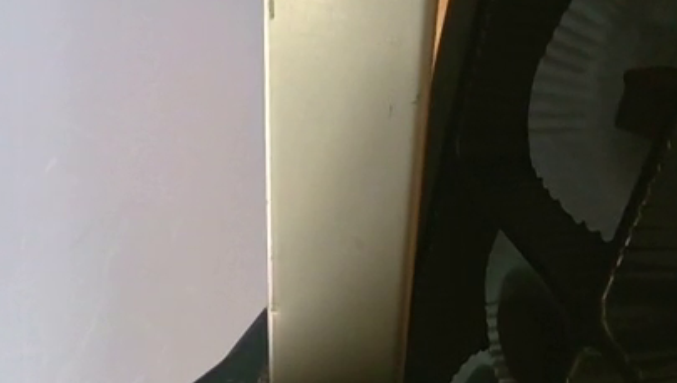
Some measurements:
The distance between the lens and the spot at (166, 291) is 0.592 meters.
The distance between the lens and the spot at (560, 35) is 0.247 meters.
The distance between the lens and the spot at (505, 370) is 0.283 meters.
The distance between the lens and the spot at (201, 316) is 0.594 meters.
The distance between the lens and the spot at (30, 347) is 0.555 meters.
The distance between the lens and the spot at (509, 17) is 0.245 meters.
